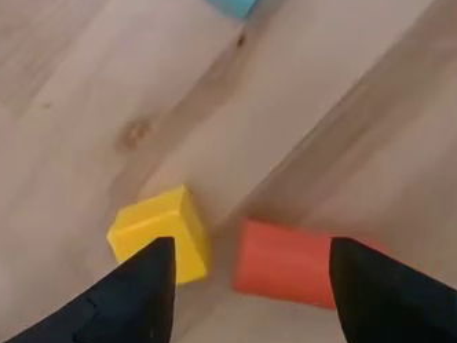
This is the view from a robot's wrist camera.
how far left right up down to get on the red block seen at <287, 262>
[1] right 2.0 cm, then down 3.2 cm [2] left 2.0 cm, then down 3.2 cm [3] right 2.0 cm, then up 3.2 cm [4] left 2.0 cm, then up 3.2 cm
[1]
What distance along the pointing axis separates the jaws from the red block seen at <287, 262>?
[1] 16.1 cm [2] 9.3 cm [3] 3.1 cm [4] 5.4 cm
[4]
